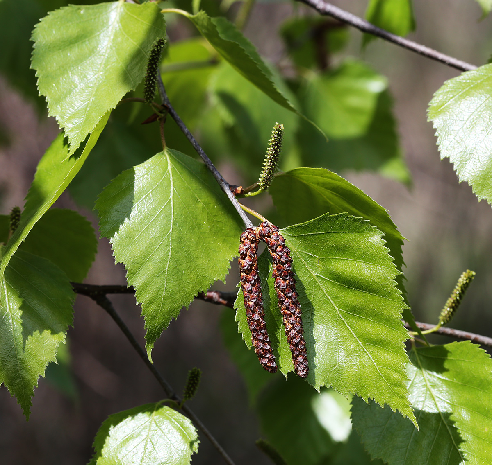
What's the depth of the green leaf seen at (344, 309) in this frame?
A: 337 mm
B: 141 mm
C: 218 mm
D: 522 mm
B: 141 mm
Give the depth of the slender stem seen at (201, 152) relative to the camera.
A: 328 mm
B: 154 mm
B: 154 mm
How long would a straight line from pixel (28, 370) to the green leaf seen at (344, 309) be?
A: 69 mm
B: 25 mm
C: 41 mm
D: 15 mm
A: 69 mm
From this vantage point, how far off is pixel (321, 296)?
A: 280 mm
B: 142 mm
C: 199 mm
B: 142 mm
What is the depth value of the pair of brown catkin?
A: 138 mm
B: 77 mm
C: 24 mm
D: 43 mm
A: 138 mm
distance pixel (484, 395) and the slender stem seen at (201, 152)
A: 84 mm
B: 179 mm
C: 123 mm
A: 84 mm
How far is the pair of brown catkin seen at (282, 293) away from pixel (340, 204)?
A: 28 mm
B: 49 mm
A: 28 mm
